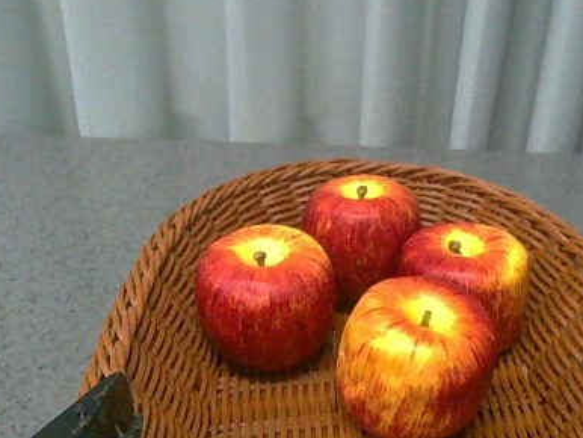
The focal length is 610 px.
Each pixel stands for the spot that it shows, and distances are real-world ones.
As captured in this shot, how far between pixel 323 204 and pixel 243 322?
95 millimetres

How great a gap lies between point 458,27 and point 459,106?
7.9 centimetres

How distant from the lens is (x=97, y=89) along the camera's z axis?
656 mm

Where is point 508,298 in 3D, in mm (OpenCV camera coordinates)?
(106, 39, 287)

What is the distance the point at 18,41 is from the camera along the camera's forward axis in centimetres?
67.1

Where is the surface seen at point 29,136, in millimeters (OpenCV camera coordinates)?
(-289, -90, 685)

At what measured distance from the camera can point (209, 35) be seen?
655mm

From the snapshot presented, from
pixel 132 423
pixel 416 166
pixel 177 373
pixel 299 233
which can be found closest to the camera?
pixel 132 423

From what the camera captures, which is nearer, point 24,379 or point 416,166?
point 24,379

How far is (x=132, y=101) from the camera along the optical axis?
26.23 inches

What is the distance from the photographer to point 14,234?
474mm

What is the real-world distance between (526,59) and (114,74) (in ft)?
1.42

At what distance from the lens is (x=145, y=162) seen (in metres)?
0.61

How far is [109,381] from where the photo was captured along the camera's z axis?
0.09 meters

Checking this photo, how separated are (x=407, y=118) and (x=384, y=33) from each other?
0.317 feet

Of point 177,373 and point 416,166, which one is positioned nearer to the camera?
point 177,373

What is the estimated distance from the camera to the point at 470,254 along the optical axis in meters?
0.30

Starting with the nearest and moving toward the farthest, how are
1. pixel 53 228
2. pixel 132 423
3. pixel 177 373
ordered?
pixel 132 423 < pixel 177 373 < pixel 53 228

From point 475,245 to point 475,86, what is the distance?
0.37 m

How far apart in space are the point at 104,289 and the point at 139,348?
0.531 ft

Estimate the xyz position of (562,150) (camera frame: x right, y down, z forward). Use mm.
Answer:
(296, -75, 649)

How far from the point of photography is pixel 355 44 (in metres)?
0.64

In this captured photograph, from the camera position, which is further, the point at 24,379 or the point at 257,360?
the point at 24,379
